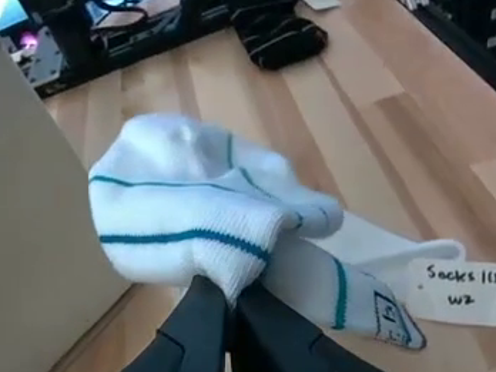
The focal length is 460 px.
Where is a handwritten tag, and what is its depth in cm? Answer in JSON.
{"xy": [456, 290], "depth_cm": 25.3}
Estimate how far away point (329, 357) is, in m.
0.07
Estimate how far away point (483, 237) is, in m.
0.28
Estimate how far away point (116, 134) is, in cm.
50.2
